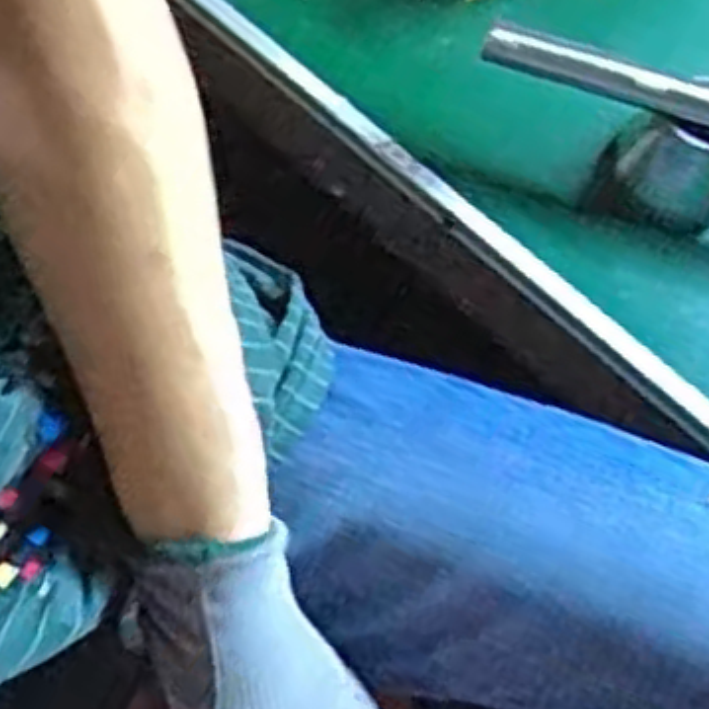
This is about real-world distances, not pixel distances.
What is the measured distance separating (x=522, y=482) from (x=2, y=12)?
0.805ft

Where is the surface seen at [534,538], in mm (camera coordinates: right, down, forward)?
(65, 65, 460)

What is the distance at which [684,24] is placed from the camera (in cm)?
62.0

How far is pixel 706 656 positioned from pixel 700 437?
0.124 m

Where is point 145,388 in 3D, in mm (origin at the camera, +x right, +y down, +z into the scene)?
(-66, 10, 397)

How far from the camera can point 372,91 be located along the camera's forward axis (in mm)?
616

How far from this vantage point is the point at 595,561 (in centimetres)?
45.6

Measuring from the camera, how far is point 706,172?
21.76 inches

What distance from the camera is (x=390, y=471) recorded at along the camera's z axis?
0.471 meters

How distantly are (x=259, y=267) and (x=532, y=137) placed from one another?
159 millimetres

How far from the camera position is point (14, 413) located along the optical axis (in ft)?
1.334

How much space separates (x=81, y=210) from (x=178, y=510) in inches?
4.02

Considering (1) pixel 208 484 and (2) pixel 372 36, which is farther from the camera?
(2) pixel 372 36

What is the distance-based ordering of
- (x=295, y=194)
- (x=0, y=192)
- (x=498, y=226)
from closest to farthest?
(x=0, y=192) < (x=498, y=226) < (x=295, y=194)

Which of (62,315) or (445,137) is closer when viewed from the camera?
(62,315)

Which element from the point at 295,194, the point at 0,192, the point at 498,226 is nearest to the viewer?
the point at 0,192

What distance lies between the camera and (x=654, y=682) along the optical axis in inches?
18.37

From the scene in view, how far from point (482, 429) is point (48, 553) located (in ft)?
0.542

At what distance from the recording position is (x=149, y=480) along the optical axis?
412mm

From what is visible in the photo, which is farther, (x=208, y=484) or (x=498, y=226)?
(x=498, y=226)

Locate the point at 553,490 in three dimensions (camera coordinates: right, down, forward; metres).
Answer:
(0.073, 0.049, 0.466)

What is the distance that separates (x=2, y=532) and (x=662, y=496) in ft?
0.766

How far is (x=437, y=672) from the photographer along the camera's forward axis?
19.59 inches
